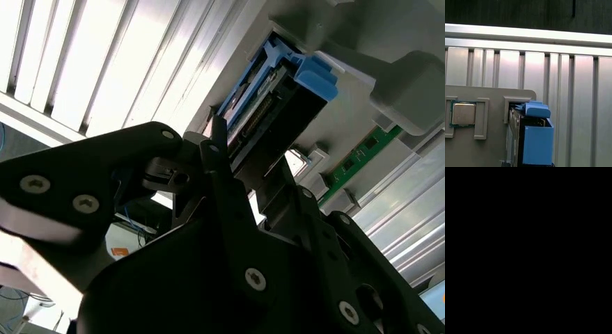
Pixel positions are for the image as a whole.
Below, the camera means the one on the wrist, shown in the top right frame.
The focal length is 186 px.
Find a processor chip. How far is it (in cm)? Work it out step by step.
Position in the image: (463, 114)
Endpoints: (451, 113), (475, 115)
Apparent size = √((475 - 451)² + (115 - 113)²) = 24 px
Real size ≈ 3.2 cm
Distance = focal length × real size / apparent size = 186 × 3.2 / 24 = 24.8 cm
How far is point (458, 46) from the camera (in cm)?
28.1
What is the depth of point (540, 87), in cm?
28.7
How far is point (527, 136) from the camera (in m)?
0.122
